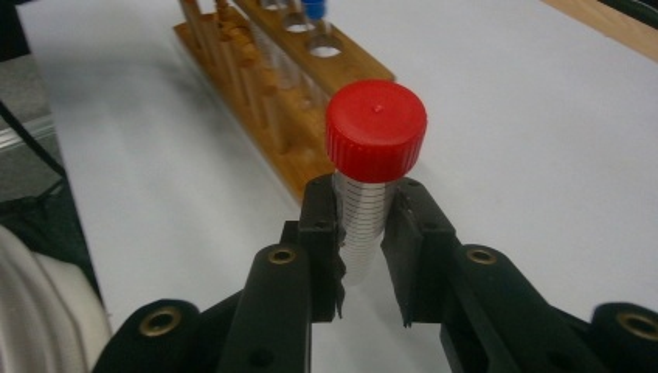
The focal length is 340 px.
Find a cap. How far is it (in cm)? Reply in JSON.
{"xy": [376, 111], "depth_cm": 6.1}
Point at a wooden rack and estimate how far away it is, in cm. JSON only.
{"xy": [277, 109], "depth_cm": 20.8}
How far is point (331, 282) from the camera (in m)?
0.079
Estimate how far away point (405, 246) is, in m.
0.081
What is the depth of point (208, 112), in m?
0.288
